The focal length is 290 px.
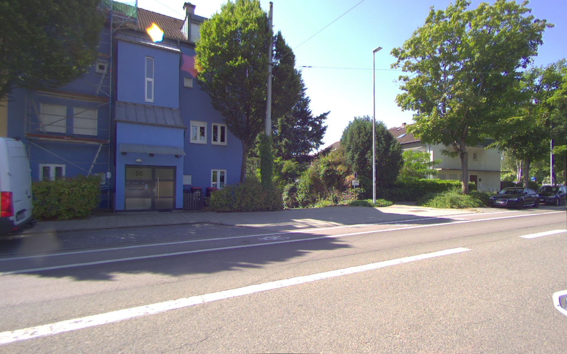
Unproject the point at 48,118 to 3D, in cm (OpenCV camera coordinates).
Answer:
(-1115, -274, 1366)

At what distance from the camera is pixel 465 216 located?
13120 millimetres

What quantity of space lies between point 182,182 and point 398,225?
9.97 m

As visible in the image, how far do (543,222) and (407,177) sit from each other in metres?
14.5

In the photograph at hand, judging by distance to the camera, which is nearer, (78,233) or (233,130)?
(78,233)

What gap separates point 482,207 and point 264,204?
13985 millimetres

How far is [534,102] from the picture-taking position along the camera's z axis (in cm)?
2703

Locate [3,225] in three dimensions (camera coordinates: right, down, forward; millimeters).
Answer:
(-6565, 1040, 6760)

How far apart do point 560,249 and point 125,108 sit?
1613 centimetres

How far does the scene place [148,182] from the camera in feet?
44.3

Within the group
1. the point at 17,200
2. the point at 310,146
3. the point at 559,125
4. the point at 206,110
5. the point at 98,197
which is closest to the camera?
the point at 17,200

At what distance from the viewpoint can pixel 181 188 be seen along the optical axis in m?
14.2

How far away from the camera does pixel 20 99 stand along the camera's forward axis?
13111mm

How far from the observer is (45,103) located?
1360 centimetres

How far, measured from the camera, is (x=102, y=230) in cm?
910

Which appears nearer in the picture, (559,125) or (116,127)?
(116,127)

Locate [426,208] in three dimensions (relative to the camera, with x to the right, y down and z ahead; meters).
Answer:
(8.43, 1.69, 17.34)

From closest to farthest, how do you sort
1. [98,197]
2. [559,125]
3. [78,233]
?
1. [78,233]
2. [98,197]
3. [559,125]

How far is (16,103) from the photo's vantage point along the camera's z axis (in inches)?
514

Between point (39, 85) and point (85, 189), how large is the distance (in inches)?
159

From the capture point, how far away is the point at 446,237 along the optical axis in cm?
739

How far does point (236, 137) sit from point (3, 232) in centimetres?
1256
